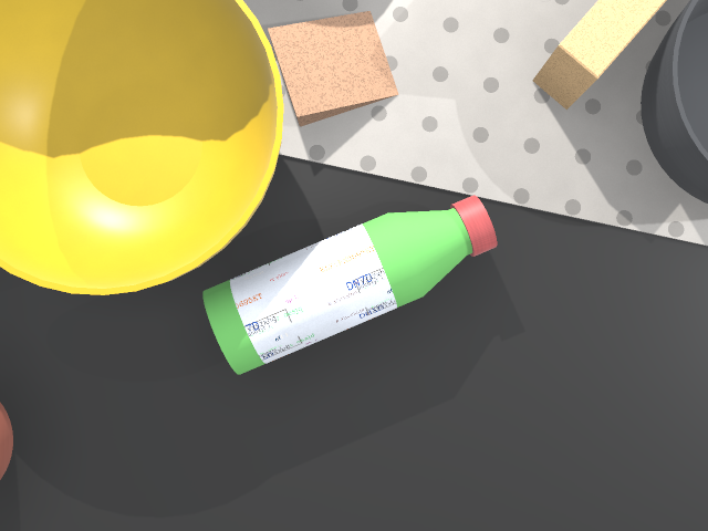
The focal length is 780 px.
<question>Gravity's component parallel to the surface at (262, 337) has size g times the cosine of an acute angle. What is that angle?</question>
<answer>61°</answer>
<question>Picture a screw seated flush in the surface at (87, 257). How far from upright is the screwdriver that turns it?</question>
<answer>53°</answer>
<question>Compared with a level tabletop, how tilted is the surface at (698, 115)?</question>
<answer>0°</answer>
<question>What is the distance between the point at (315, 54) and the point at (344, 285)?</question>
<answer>0.133 metres</answer>
